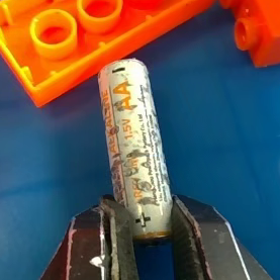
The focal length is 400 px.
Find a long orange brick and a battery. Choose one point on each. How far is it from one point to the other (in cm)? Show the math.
Long orange brick: at (103, 10), depth ≈ 11.7 cm
Battery: at (135, 152), depth ≈ 9.5 cm
Gap across the image ≈ 4.4 cm
Depth gap = 11.7 − 9.5 = 2.2 cm
Straight-line distance = √(gap across the image² + depth gap²) = √(4.4² + 2.2²) = 4.9 cm
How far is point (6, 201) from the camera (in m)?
0.108
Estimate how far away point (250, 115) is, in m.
0.115
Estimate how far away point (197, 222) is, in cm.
8.1
